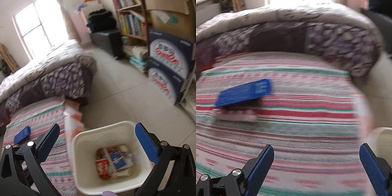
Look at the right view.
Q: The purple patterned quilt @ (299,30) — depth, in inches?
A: The depth is 18.3 inches.
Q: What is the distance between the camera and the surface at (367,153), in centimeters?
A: The depth is 8.3 centimeters.
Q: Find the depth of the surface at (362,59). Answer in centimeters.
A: Close to 42.2 centimeters.
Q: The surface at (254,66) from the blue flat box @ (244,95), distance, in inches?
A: Looks like 6.8 inches.
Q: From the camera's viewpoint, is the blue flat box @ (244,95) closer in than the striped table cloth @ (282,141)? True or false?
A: False
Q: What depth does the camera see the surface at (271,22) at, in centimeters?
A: Roughly 53.1 centimeters.
